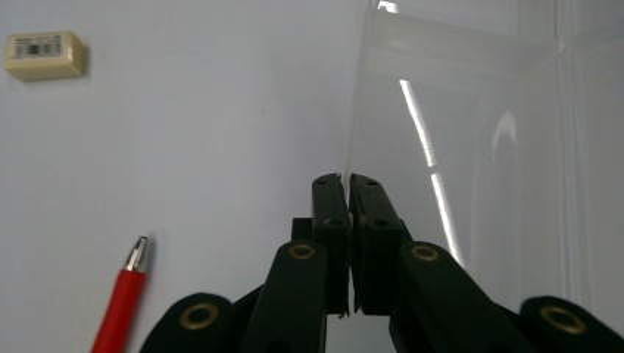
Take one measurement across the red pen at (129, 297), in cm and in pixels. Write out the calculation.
Physical size: about 1.1 cm
Endpoints: (113, 292), (138, 301)
Size in pixels = sqrt((138 - 113)^2 + (301 - 292)^2) = 27 px
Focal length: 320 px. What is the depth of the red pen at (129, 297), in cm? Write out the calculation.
Distance = focal length * physical size / size in pixels = 320 * 1.1 / 27 = 13.0 cm
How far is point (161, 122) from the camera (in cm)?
17.9
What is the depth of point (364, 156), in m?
0.18
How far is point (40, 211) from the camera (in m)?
0.16
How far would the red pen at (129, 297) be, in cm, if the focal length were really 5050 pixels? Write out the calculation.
Distance = focal length * physical size / size in pixels = 5050 * 1.1 / 27 = 205.7 cm
